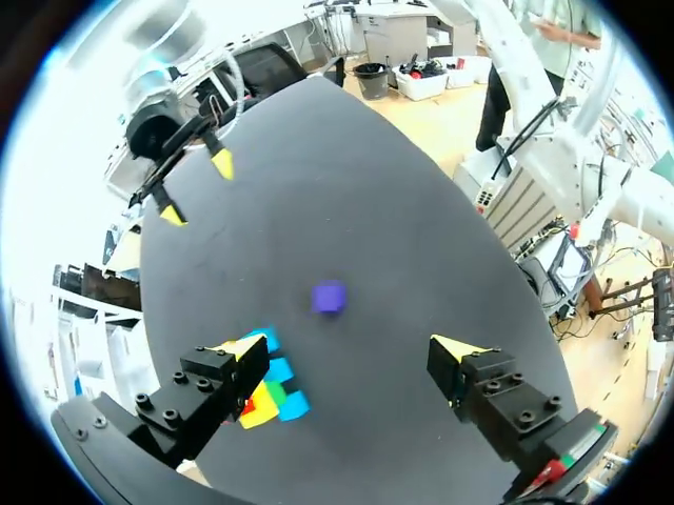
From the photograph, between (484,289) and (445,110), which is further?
(445,110)

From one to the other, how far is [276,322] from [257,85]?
53.75 inches

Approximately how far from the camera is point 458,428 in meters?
0.191

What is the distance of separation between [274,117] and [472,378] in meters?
0.577

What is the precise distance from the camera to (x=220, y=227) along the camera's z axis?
35.8cm

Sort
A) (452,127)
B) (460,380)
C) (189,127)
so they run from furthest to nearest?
(452,127)
(189,127)
(460,380)

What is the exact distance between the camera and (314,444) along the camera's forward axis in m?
0.218

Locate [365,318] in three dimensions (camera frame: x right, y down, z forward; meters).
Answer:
(0.023, 0.075, 0.264)

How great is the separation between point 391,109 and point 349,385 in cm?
179.9

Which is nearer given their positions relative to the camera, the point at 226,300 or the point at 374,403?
the point at 374,403

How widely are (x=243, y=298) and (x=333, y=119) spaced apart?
0.375 meters

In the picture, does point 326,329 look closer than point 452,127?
Yes

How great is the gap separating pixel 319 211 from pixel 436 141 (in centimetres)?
133.7

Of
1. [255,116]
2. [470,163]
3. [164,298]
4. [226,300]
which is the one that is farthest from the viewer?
[470,163]

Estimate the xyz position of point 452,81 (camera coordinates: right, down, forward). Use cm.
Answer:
(92.0, -153.8, 131.6)

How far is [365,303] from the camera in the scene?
0.269 metres

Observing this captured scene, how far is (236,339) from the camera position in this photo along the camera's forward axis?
11.26 inches

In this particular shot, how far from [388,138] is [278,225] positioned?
240mm

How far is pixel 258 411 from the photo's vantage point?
0.164 meters

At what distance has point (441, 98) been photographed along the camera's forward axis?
1393 mm

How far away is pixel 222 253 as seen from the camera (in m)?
0.339

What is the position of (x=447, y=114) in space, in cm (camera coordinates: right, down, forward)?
(77.3, -110.7, 132.7)

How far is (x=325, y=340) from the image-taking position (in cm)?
26.4
